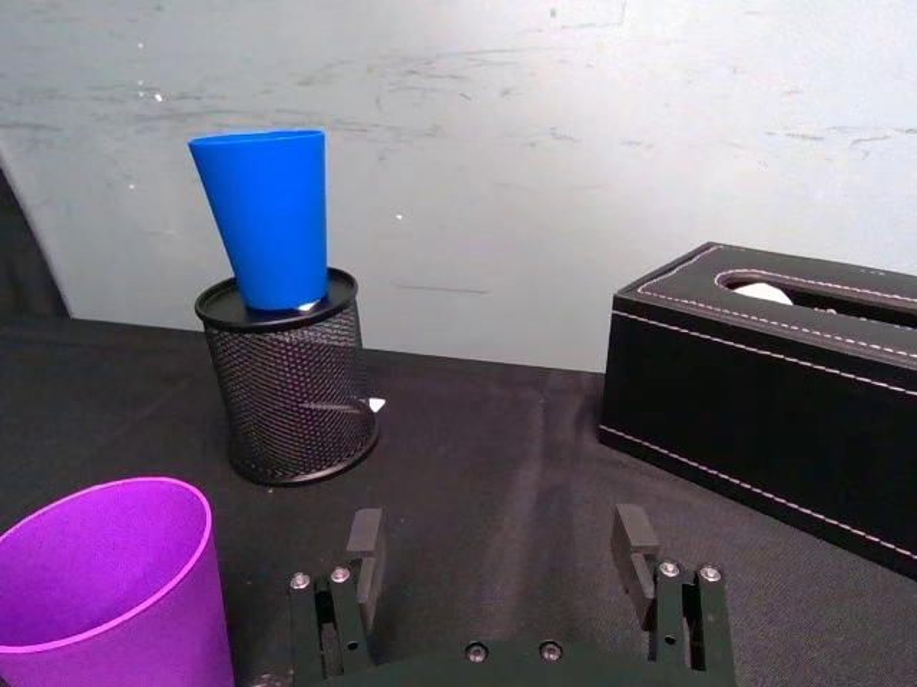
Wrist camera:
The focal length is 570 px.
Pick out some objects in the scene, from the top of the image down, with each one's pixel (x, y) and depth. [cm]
blue plastic cup: [265, 191]; 25.4 cm
black mesh pen holder: [294, 384]; 28.4 cm
black tissue box: [784, 387]; 25.2 cm
purple plastic cup: [111, 584]; 19.4 cm

